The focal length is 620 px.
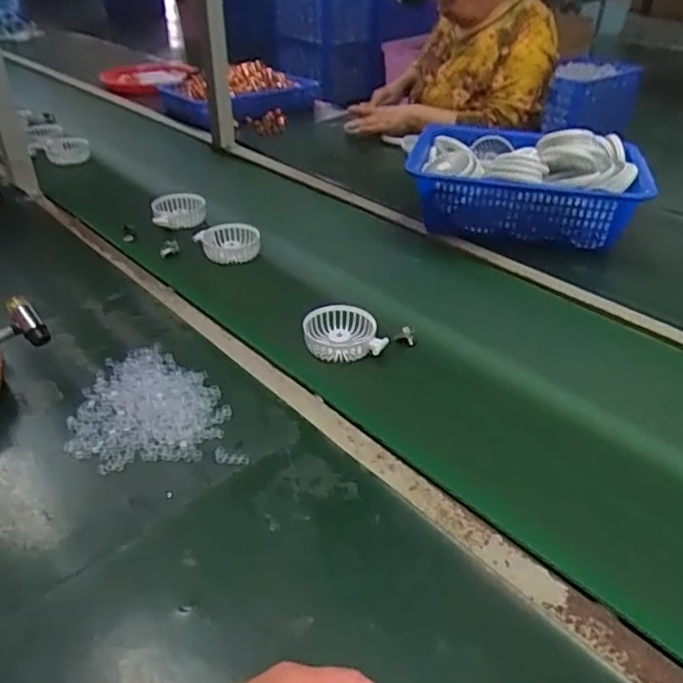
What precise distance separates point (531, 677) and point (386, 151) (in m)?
1.046

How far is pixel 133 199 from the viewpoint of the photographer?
1.102 metres

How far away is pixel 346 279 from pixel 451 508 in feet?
1.633

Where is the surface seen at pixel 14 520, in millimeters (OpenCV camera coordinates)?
(-298, 163, 569)

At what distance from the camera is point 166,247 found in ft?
3.073

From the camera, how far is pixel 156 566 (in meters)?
0.524

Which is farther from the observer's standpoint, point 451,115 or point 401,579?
point 451,115

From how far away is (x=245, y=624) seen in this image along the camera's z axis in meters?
0.487

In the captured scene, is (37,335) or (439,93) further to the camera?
(439,93)

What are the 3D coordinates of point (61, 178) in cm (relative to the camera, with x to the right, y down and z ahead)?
(-56.5, -32.9, 125.9)

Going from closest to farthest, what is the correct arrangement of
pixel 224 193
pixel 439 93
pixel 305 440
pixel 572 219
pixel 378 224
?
pixel 305 440 → pixel 572 219 → pixel 378 224 → pixel 224 193 → pixel 439 93

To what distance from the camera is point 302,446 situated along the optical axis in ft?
2.083

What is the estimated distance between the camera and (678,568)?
54.4cm

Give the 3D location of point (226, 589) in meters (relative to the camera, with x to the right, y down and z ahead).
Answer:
(-0.093, 0.202, 0.508)

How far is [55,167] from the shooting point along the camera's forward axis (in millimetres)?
1259

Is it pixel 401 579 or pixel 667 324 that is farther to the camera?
pixel 667 324

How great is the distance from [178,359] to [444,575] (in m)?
0.393

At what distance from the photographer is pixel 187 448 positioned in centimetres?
62.4

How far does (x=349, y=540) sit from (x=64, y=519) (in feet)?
0.860

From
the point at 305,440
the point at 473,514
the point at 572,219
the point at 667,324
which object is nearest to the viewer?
the point at 473,514

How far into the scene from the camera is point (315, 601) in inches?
19.62

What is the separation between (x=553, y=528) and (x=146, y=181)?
96.3 centimetres

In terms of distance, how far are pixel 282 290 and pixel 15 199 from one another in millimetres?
520
